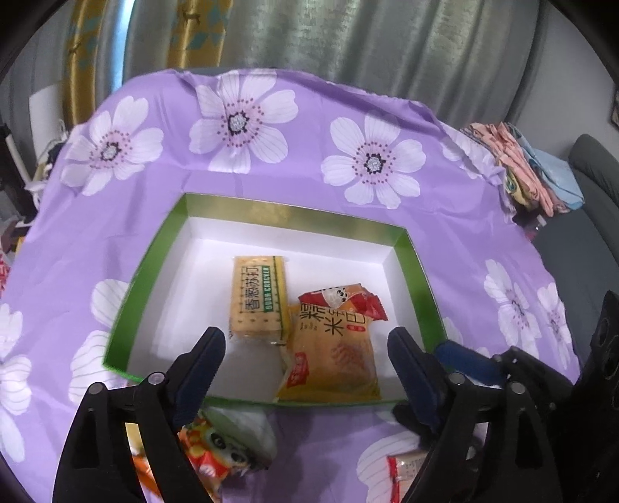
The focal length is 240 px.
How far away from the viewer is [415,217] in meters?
0.422

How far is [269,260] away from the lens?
258mm

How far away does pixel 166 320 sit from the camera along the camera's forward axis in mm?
203

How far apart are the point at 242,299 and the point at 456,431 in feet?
0.650

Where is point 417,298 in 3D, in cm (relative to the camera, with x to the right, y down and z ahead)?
(11.7, 3.6, 23.3)

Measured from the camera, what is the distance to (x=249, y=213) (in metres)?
0.256

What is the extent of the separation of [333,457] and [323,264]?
0.722 ft

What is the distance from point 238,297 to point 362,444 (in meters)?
0.180

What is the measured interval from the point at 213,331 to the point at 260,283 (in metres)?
0.133

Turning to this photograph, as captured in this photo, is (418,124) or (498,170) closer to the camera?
(418,124)

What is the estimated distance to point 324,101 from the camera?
0.401 meters

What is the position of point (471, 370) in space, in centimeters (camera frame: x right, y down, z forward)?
(11.1, 7.2, 12.1)

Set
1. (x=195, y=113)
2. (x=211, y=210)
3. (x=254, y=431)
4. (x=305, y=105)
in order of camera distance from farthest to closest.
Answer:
1. (x=305, y=105)
2. (x=195, y=113)
3. (x=211, y=210)
4. (x=254, y=431)

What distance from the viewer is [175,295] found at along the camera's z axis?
0.225 m

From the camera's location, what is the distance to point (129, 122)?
1.068 ft

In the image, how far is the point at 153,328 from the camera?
18.8 centimetres

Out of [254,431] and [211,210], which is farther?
[211,210]
